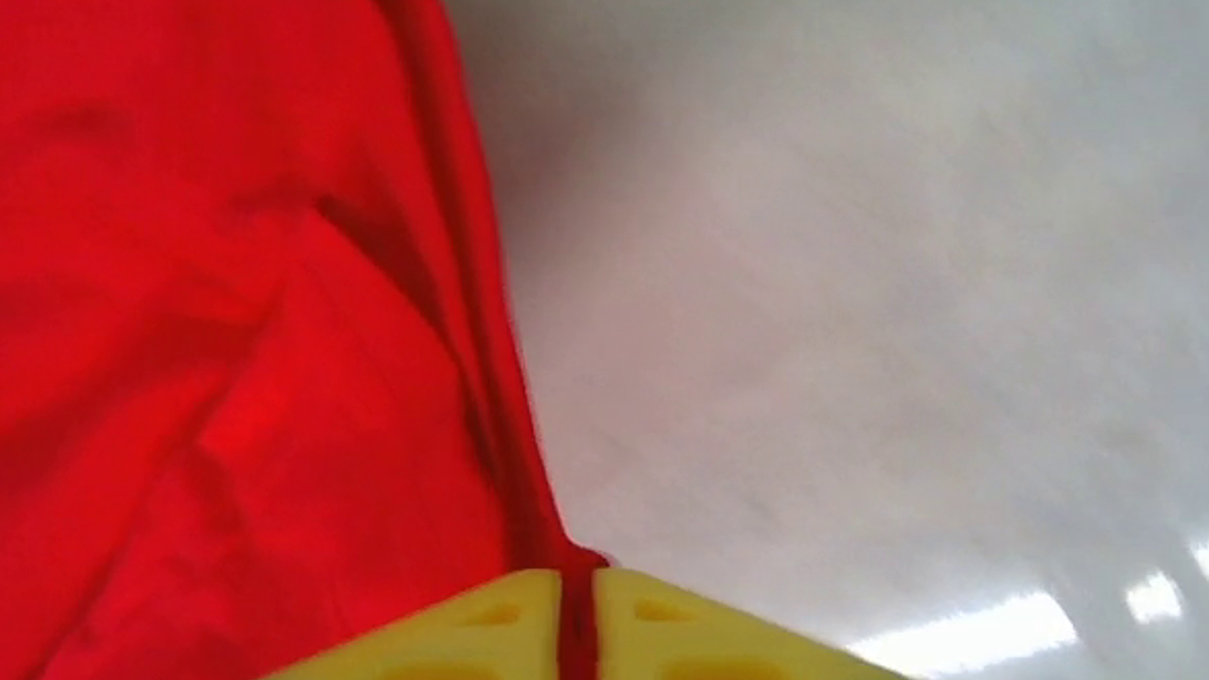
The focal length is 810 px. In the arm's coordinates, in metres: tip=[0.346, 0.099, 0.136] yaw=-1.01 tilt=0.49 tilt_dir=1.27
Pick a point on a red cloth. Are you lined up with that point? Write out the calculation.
Red cloth: at (223, 421)
Where the gripper would land: (729, 399)
Offset right in the picture ≈ -0.145 m
Offset up in the picture ≈ -0.012 m
Picture right, in the arm's axes = (cos(yaw), sin(yaw)) = (cos(-1.01), sin(-1.01)) = (0.532, -0.847)
Picture up, in the arm's axes = (-sin(yaw), cos(yaw)) = (0.847, 0.532)
Move = offset right * picture right + offset up * picture up = -0.145 * (0.532, -0.847) + (-0.012) * (0.847, 0.532) = (-0.087, 0.116) m
Goal = tip + move = (0.346, 0.099) + (-0.087, 0.116) = (0.259, 0.215) m
Distance to move = sqrt((-0.087)^2 + 0.116^2) = 0.145 m
Lined up (within 0.02 m)? 0.145 >= 0.02, so no
